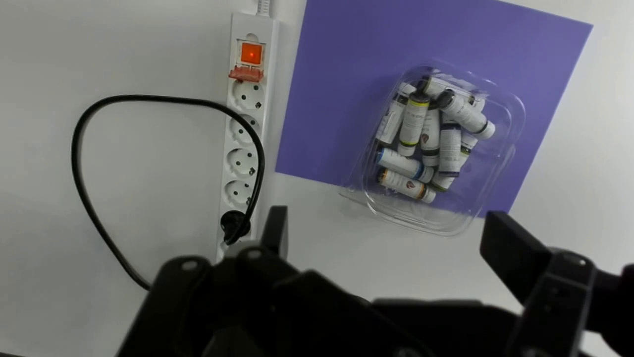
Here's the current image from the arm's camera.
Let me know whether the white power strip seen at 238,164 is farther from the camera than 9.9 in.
Yes.
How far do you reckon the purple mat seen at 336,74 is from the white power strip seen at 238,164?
166 mm.
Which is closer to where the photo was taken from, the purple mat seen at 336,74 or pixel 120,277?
The purple mat seen at 336,74.
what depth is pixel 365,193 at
496 mm.
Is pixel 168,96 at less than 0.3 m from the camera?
No.
